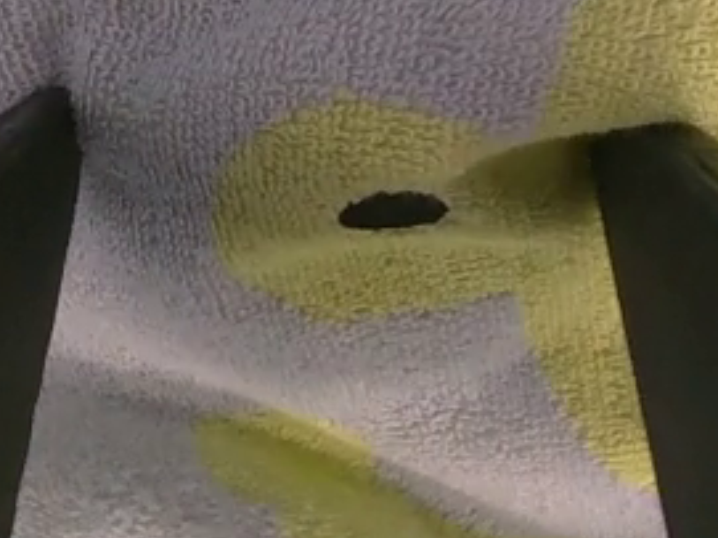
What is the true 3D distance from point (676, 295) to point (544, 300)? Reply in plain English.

A straight line from point (676, 295) to point (544, 300) would be 4.2 cm long.

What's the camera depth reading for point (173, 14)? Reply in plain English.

Looking through the camera, point (173, 14) is about 13.2 cm away.

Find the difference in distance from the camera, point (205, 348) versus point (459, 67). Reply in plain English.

The depth gap between point (459, 67) and the farther point (205, 348) is 3.1 cm.

